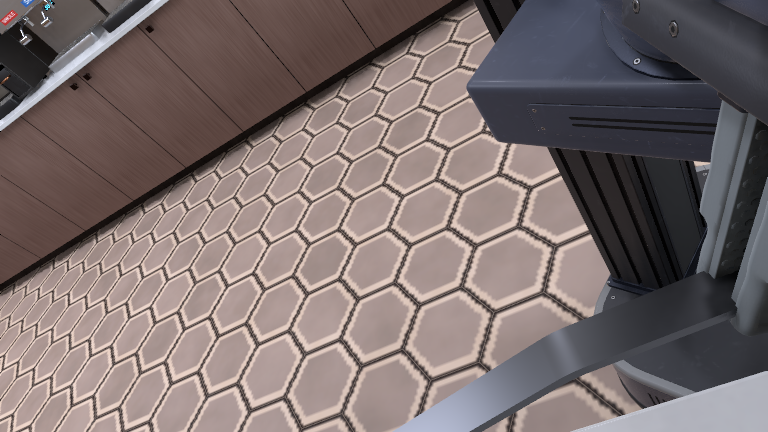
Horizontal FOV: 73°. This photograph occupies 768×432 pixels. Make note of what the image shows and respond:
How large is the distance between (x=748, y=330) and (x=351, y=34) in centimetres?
254.1

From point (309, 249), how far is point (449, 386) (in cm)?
87.9

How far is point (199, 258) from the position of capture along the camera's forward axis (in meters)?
2.451

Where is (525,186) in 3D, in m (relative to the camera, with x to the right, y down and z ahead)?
(0.436, -0.091, 1.613)

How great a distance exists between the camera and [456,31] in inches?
96.06

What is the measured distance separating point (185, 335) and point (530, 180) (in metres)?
1.480

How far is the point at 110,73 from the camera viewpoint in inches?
101.14

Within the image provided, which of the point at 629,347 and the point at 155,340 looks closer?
the point at 629,347

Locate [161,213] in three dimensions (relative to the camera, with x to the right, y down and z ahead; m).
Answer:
(-1.282, -0.014, 3.019)

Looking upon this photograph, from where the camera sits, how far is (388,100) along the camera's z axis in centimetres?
239.2

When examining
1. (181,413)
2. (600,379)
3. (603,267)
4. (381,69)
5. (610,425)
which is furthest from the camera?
(381,69)

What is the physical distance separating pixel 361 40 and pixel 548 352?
253.1 centimetres

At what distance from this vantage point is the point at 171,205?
3.011 m

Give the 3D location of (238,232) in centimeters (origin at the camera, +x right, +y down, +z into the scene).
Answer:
(-66.7, 7.6, 240.1)

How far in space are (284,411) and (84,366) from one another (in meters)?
1.369

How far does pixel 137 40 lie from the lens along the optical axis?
246.7 cm

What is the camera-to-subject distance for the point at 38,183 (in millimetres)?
2989

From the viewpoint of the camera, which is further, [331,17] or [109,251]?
[109,251]

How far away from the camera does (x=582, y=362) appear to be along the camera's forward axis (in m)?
0.181

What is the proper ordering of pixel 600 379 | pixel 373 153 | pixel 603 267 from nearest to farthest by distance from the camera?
pixel 600 379, pixel 603 267, pixel 373 153

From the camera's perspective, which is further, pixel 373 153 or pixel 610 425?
pixel 373 153

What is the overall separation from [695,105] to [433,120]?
177.5 cm

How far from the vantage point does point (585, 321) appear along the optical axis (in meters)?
0.191
